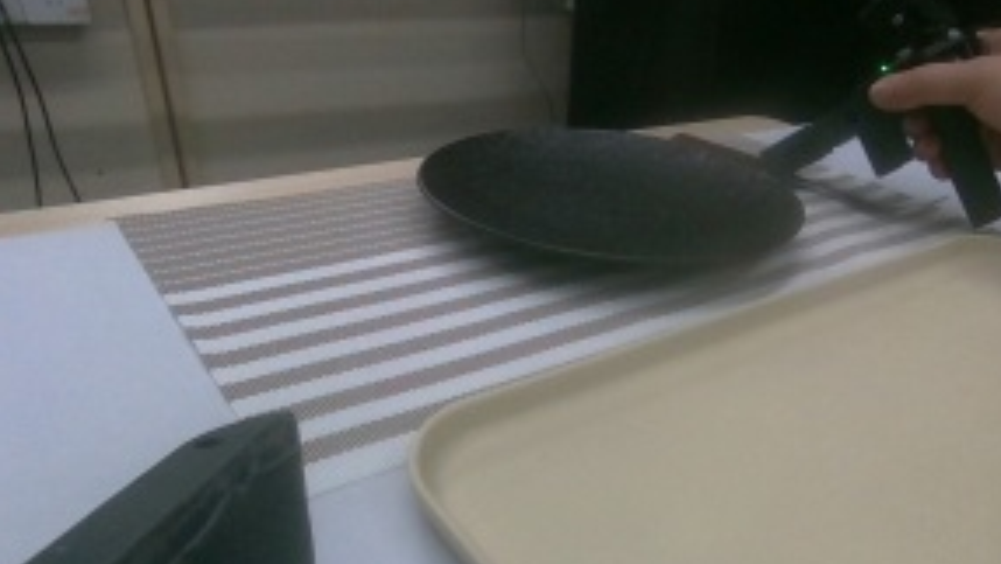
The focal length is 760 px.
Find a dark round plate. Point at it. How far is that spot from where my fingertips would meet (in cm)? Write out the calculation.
Where the fingertips would meet: pixel (649, 443), depth ≈ 11.4 cm
Dark round plate: pixel (614, 194), depth ≈ 44.8 cm
Forward = object depth - fingertip depth = 44.8 - 11.4 = 33.4 cm
Right of the fingertips ≈ 0.8 cm
Down from the fingertips ≈ -12.5 cm
Straight-line distance = √(forward² + right² + down²) = √(33.4² + 0.8² + (-12.5)²) = 35.7 cm
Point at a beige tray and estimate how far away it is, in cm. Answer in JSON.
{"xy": [726, 502], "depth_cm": 23.6}
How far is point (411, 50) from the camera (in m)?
1.558
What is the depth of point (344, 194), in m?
0.436
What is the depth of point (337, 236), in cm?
38.6
